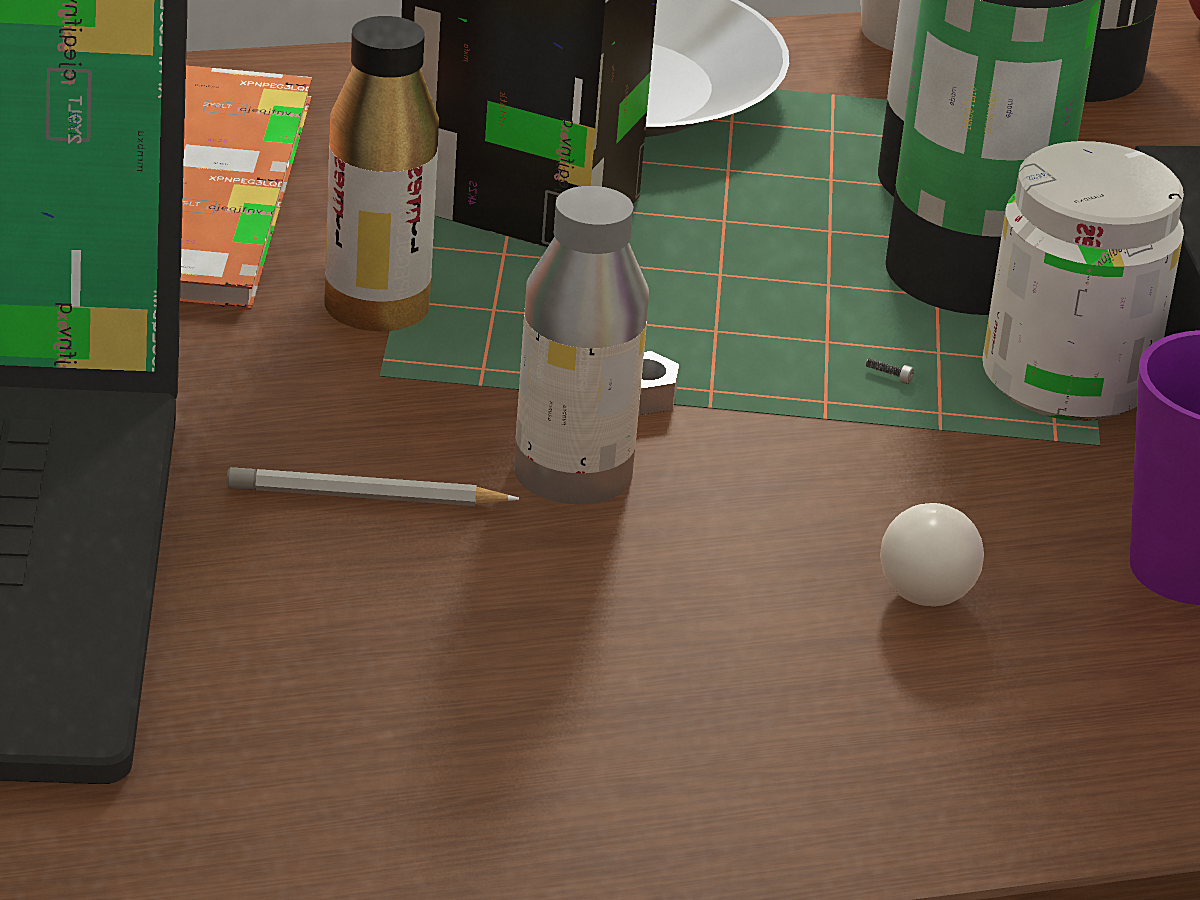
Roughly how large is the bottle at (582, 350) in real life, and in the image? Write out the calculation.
Physical span ≈ 13.0 cm
Endpoints: (571, 503), (595, 186)
Span in pixels = √((595 − 571)² + (503 − 186)²) = 318 px
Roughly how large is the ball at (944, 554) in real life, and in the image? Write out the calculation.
Physical span ≈ 3.9 cm
Endpoints: (880, 554), (983, 554)
Span in pixels = 983 − 880 = 103 px
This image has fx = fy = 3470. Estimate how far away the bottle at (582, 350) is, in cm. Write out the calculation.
Depth = focal length × physical span / span in pixels = 3470 × 13.0 / 318 = 141.9 cm
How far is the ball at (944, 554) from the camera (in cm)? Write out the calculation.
Depth = focal length × physical span / span in pixels = 3470 × 3.9 / 103 = 131.4 cm
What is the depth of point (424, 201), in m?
1.456
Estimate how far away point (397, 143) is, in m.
1.431
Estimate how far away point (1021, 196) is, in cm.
142.7
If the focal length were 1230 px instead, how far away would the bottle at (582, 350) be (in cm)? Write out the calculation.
Depth = focal length × physical span / span in pixels = 1230 × 13.0 / 318 = 50.3 cm
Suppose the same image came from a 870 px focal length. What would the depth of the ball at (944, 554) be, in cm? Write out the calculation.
Depth = focal length × physical span / span in pixels = 870 × 3.9 / 103 = 32.9 cm
